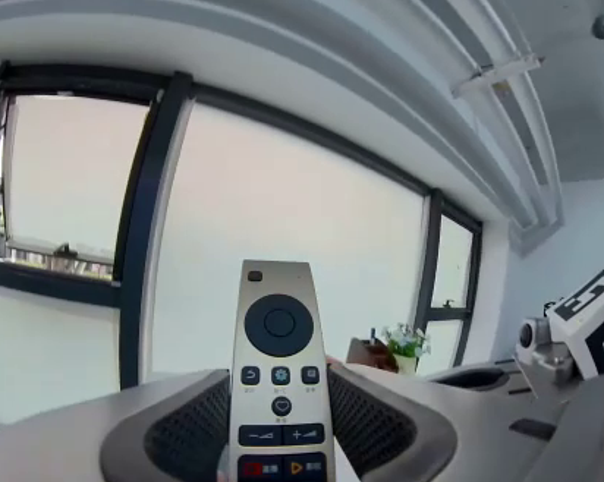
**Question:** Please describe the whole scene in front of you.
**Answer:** I'm in a bright room with dark-framed windows covered by pale blinds or frosted panes, and white pipes or beams run along the ceiling. A remote control with dark buttons is upright between my gripper's fingers. Beyond it are a pale surface, a leafy plant with white flowers, and some white equipment at the right.

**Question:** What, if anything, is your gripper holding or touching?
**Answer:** My gripper is holding a remote control between its two fingers.

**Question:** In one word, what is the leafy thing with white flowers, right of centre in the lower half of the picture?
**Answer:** Plant

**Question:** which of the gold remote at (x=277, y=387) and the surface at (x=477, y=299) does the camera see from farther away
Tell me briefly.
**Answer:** My answer is the surface at (x=477, y=299).

